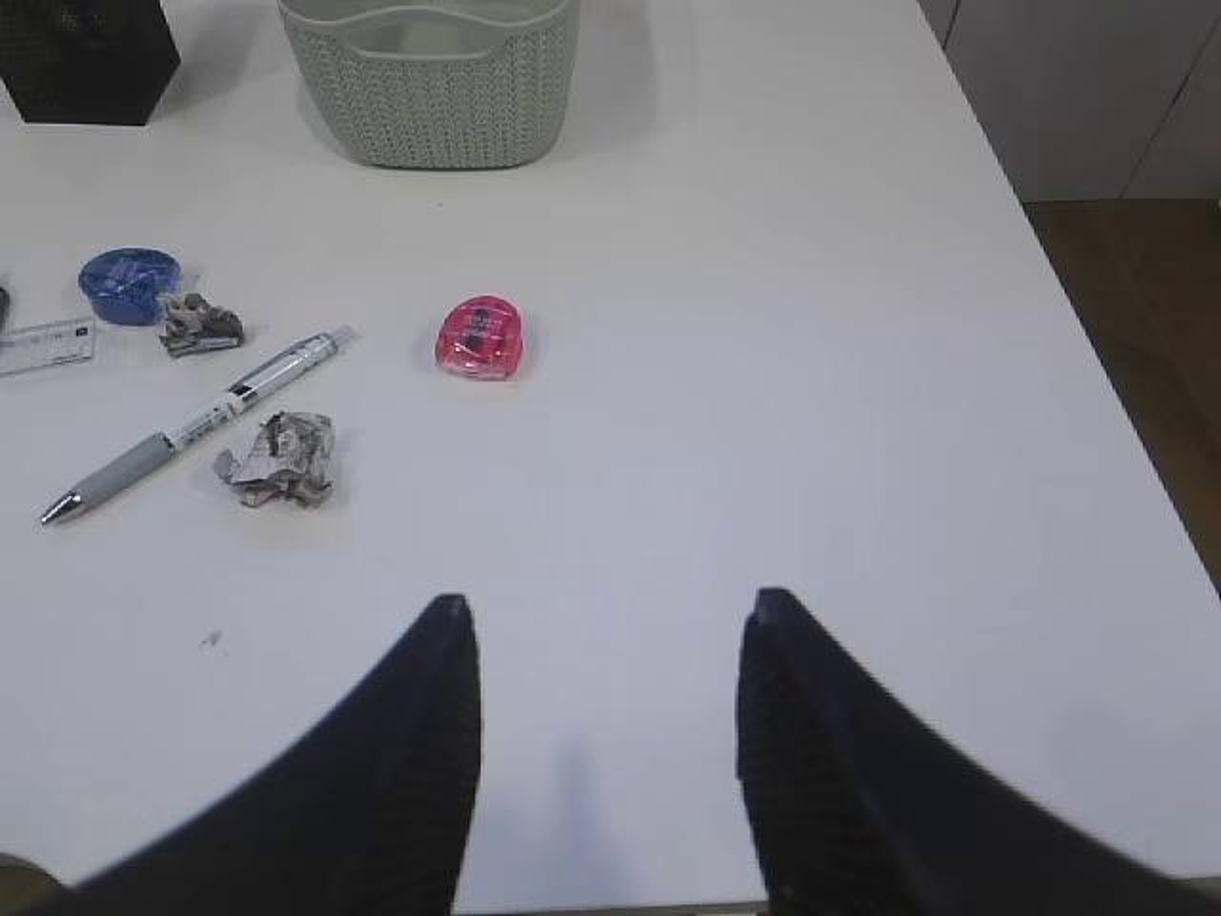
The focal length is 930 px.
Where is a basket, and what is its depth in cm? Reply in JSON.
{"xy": [443, 84], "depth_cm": 47.3}
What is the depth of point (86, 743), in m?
0.326
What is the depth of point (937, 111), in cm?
57.4
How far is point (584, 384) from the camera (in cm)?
43.2
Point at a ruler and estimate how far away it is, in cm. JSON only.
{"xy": [65, 342], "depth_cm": 43.0}
